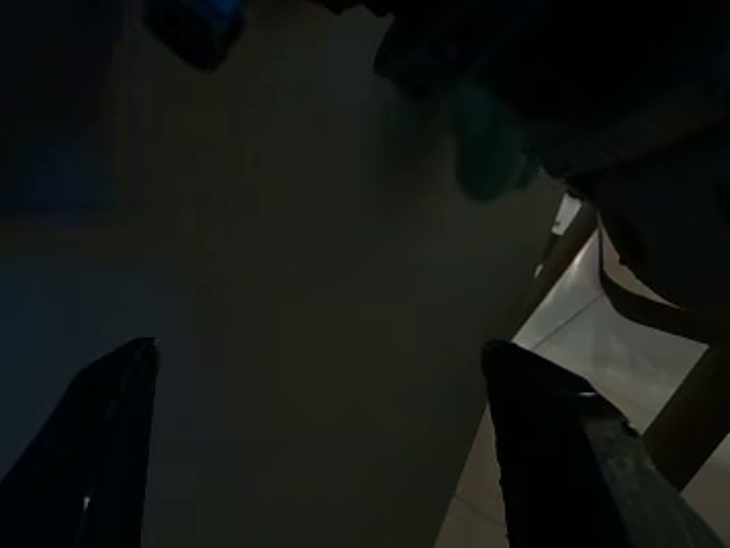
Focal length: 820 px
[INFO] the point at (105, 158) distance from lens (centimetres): 18.8
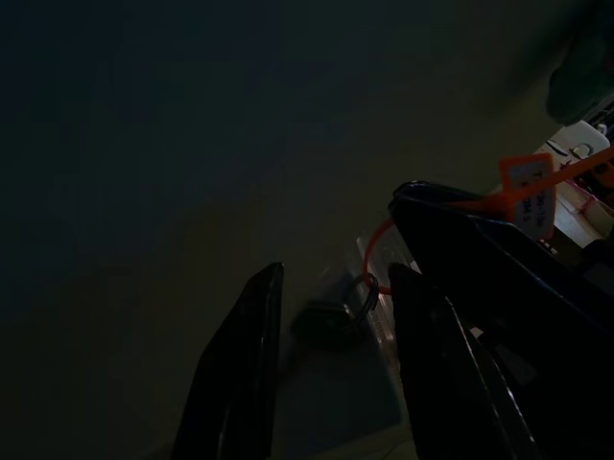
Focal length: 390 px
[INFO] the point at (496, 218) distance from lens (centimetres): 9.0
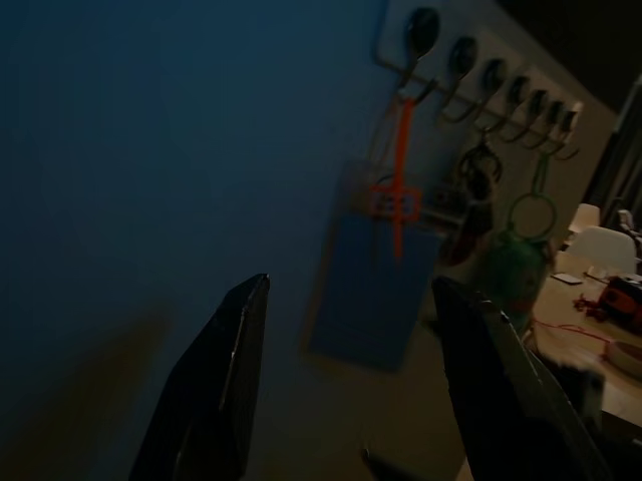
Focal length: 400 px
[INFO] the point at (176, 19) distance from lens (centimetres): 11.5
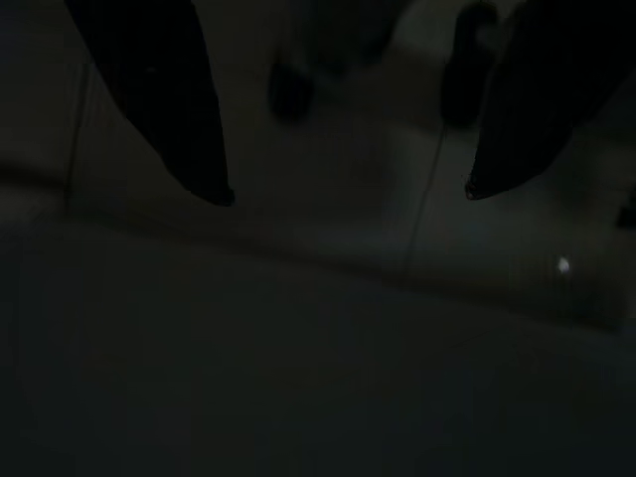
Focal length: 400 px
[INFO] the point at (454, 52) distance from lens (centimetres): 59.7
